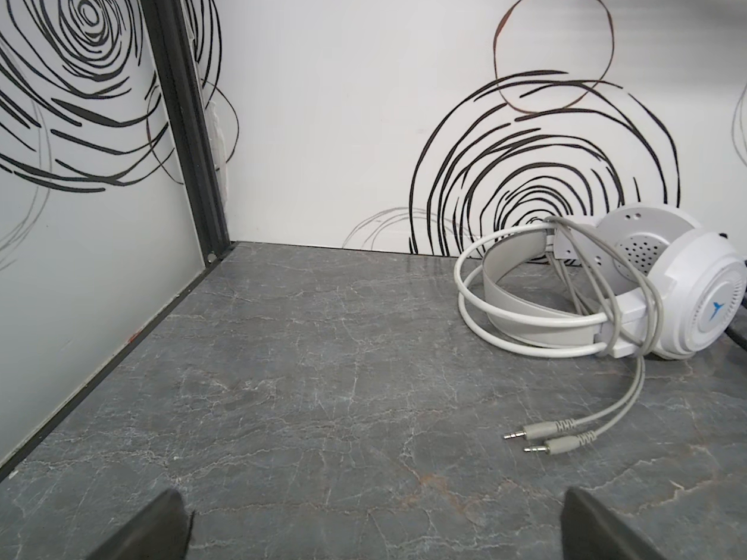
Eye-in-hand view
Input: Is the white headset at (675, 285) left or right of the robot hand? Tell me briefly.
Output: The answer is right.
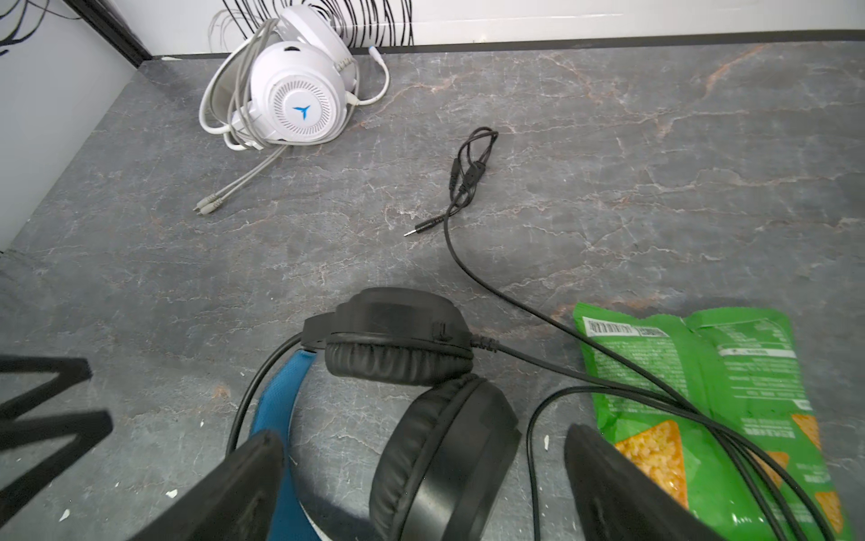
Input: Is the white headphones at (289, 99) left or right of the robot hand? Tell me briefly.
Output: The answer is left.
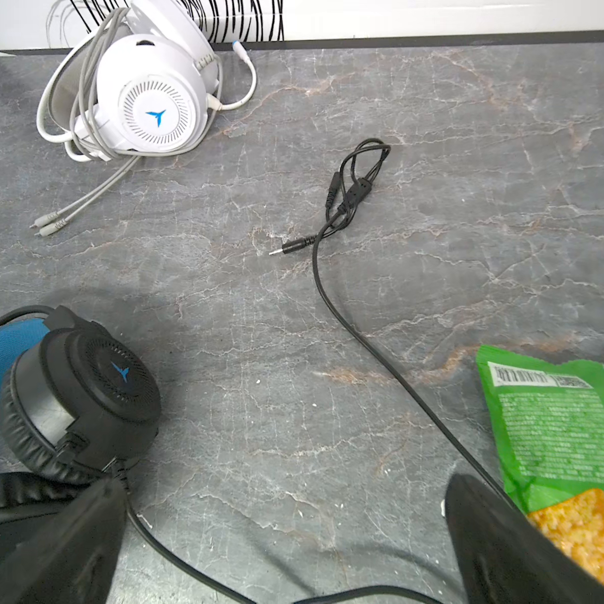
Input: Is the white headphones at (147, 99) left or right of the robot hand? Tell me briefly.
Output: The answer is left.
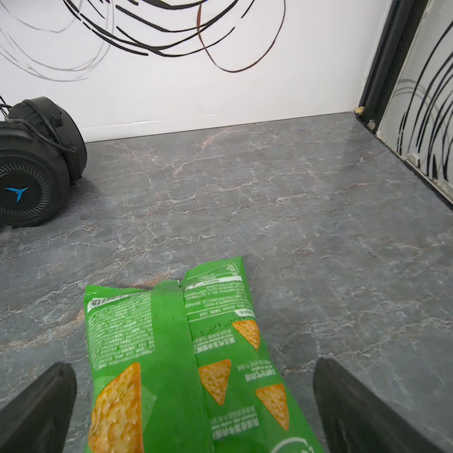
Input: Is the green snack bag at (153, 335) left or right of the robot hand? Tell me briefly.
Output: The answer is left.
